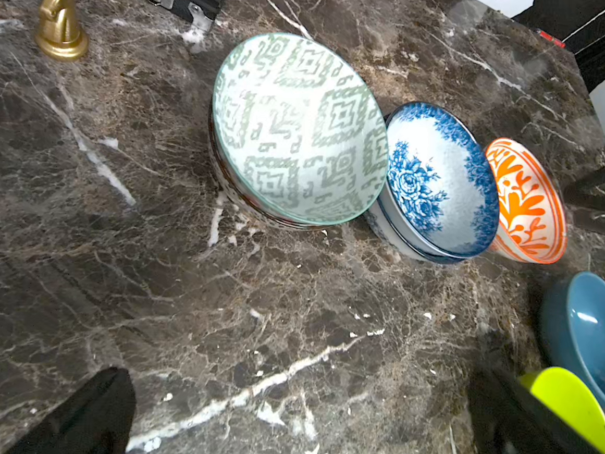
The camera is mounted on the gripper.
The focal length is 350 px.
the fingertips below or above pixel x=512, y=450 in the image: above
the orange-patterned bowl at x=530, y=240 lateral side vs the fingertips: right
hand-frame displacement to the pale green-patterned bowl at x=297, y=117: left 2 mm, up 13 mm and forward 189 mm
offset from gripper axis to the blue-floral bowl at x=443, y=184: right 126 mm and down 51 mm
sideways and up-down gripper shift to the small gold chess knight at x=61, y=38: left 147 mm and up 65 mm
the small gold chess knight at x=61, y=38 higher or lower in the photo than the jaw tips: higher
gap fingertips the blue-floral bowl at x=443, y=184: 253 mm
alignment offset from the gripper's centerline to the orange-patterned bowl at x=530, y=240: right 214 mm and down 103 mm
